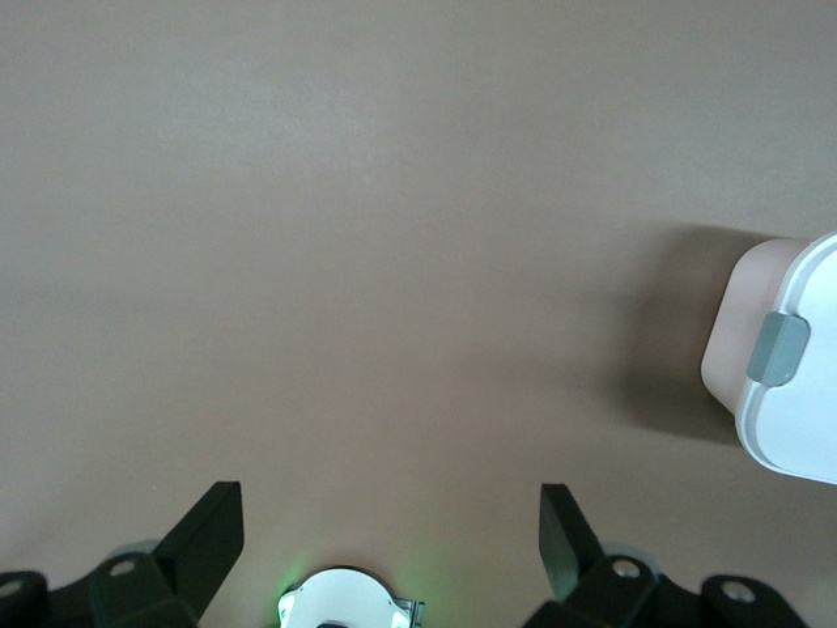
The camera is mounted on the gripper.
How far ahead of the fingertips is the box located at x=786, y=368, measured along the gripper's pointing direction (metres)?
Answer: 0.251 metres.
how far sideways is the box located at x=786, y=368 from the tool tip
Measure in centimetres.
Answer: 31.0 centimetres to the right.
